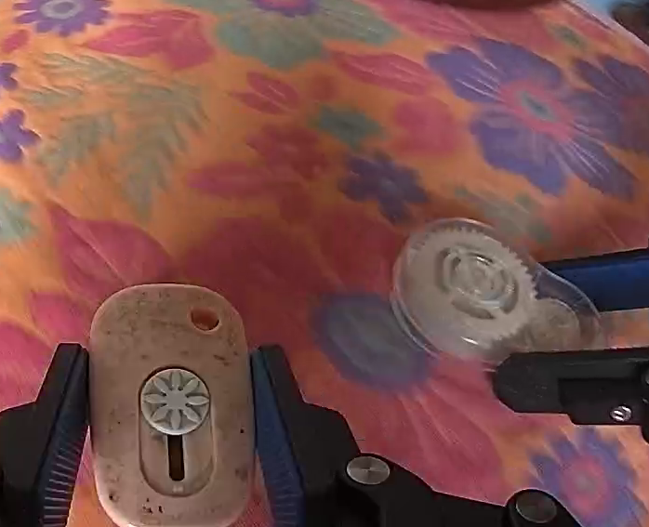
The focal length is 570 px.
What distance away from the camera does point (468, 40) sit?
28.9 centimetres

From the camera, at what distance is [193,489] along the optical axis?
10.3 cm

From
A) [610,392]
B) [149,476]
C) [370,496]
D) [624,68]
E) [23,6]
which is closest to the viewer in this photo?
[370,496]

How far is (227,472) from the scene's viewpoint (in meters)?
0.11

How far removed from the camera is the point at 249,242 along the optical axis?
0.577 ft

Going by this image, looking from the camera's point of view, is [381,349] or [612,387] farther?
[381,349]

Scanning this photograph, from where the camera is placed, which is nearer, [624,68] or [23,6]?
[23,6]

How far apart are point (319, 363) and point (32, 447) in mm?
88

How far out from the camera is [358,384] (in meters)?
0.15

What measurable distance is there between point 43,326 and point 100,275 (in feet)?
0.08

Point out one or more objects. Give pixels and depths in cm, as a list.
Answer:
- dispenser (483, 291): 16.4 cm
- grey flower dial (169, 419): 10.5 cm
- floral tablecloth (78, 170): 17.9 cm

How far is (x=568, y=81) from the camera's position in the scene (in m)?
0.29

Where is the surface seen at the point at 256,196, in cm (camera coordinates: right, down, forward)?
(-2.3, -2.2, 18.9)

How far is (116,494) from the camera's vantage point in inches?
3.88

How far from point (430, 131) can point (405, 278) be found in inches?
3.32

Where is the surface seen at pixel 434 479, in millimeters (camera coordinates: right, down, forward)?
(31, 55, 140)

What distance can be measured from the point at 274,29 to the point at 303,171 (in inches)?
3.99

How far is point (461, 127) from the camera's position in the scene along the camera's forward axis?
236mm
